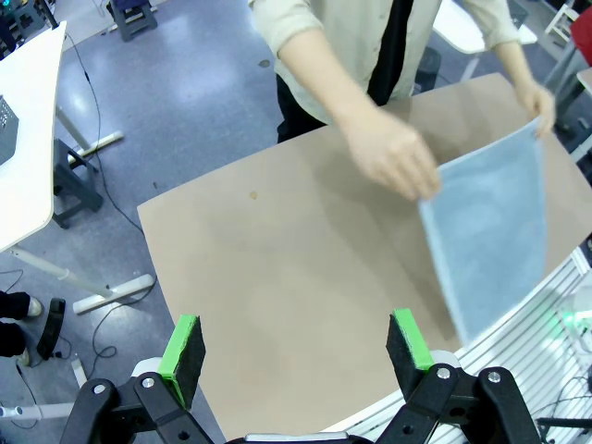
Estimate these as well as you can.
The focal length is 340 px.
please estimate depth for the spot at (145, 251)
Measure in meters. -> Roughly 1.642 meters.
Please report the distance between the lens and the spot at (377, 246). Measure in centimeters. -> The camera is 68.7 centimeters from the spot at (377, 246).
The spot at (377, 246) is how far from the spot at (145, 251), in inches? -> Roughly 53.3 inches.
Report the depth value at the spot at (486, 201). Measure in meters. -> Maybe 0.500 meters.
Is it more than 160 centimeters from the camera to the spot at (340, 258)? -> No.
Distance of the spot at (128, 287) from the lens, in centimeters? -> Looks like 153.0 centimeters.
